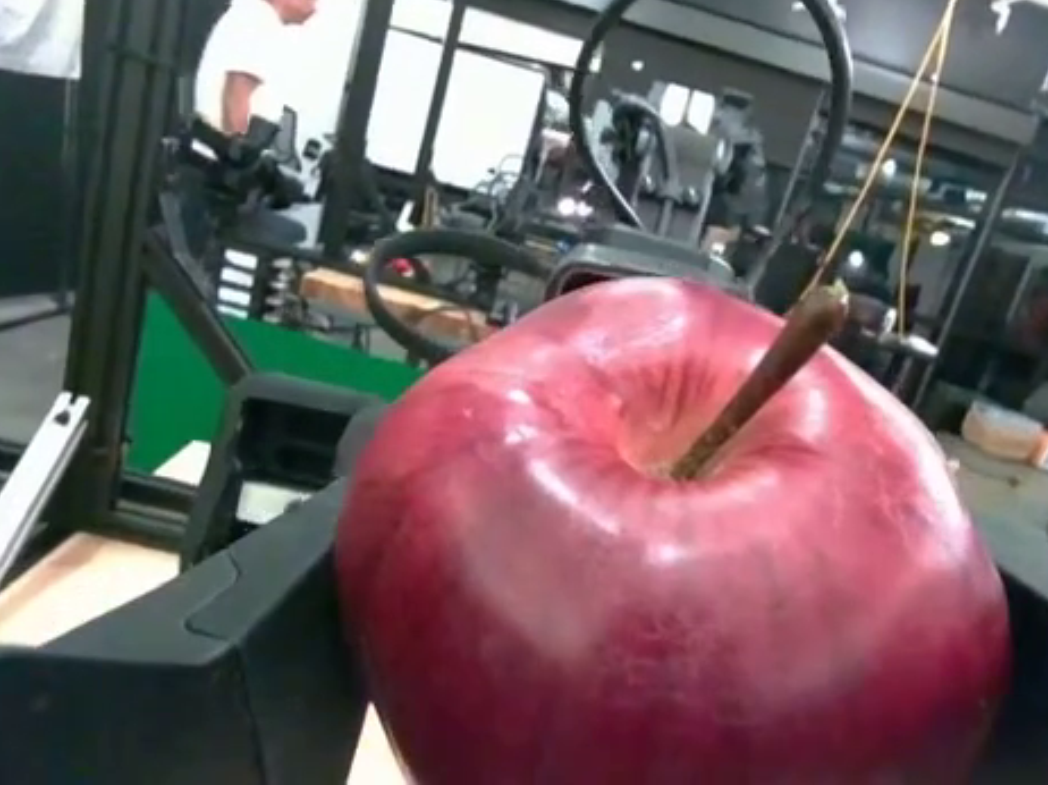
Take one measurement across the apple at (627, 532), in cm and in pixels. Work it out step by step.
True size ≈ 5.9 cm
Edge pixels: (339, 532), (974, 532)
Size in the image = 974 - 339 = 635 px
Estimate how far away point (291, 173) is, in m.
1.93
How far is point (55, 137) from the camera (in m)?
3.27
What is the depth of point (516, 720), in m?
0.06
